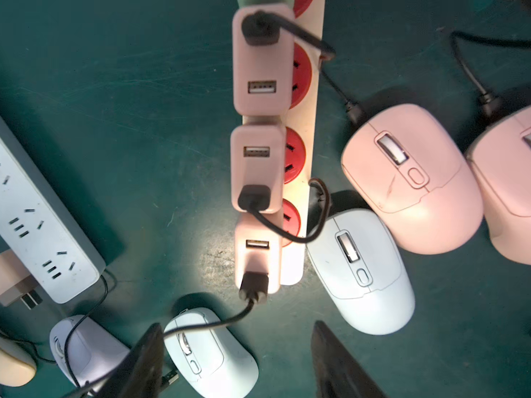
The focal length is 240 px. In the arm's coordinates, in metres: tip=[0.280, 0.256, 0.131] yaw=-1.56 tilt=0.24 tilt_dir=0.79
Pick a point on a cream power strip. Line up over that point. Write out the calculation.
Cream power strip: pixel (295, 268)
Spot straight below the gripper: (251, 299)
Gap right in the image ≈ 0.028 m
Gap up in the image ≈ -0.022 m (as if seen from straight overhead; perspective puts the point's pixel above the landing spot)
Image right, in the arm's axes = (cos(yaw), sin(yaw)) = (cos(-1.56), sin(-1.56)) = (0.011, -1.000)
Image up, in the arm's axes = (-sin(yaw), cos(yaw)) = (1.000, 0.011)
Move = gap right * image right + gap up * image up = 0.028 * (0.011, -1.000) + (-0.022) * (1.000, 0.011) = (-0.022, -0.028) m
Goal = tip + move = (0.280, 0.256) + (-0.022, -0.028) = (0.258, 0.228) m
Distance to move = sqrt((-0.022)^2 + (-0.028)^2) = 0.036 m
Already lined up (within 0.02 m)? 0.036 >= 0.02, so no
